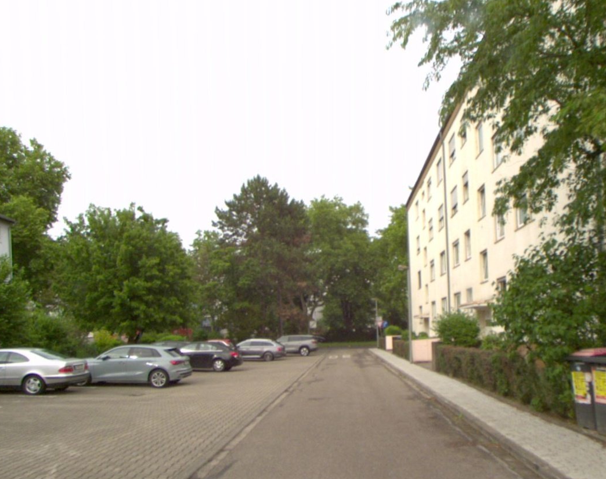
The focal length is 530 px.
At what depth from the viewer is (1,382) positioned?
50.9 feet

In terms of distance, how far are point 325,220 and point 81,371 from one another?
2236 inches

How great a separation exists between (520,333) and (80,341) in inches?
987

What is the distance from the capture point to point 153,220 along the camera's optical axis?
34614 mm

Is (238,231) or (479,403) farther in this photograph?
(238,231)

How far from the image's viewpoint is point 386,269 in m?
64.3

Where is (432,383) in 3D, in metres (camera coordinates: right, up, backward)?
(3.82, -4.18, -14.79)

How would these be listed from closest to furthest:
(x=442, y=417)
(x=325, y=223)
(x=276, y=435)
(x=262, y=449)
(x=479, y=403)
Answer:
(x=262, y=449) < (x=276, y=435) < (x=442, y=417) < (x=479, y=403) < (x=325, y=223)

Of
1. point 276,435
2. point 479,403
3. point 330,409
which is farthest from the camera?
point 330,409

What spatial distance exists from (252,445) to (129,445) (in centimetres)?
212

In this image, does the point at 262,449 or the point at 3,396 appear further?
the point at 3,396

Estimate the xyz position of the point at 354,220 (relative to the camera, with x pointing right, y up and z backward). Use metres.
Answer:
(7.23, 2.30, -71.71)

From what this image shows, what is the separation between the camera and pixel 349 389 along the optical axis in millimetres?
14960

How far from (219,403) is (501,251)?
1224 centimetres

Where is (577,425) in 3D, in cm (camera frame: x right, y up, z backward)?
(372, -247, -656)

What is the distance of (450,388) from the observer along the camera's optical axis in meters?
13.1

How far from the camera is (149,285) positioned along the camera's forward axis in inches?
1278

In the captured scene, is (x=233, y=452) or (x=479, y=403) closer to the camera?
(x=233, y=452)

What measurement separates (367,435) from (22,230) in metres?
53.2

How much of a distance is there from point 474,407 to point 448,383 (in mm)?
4259

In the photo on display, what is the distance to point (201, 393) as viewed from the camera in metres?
15.9

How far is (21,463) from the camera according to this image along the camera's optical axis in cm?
738

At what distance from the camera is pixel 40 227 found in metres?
53.6
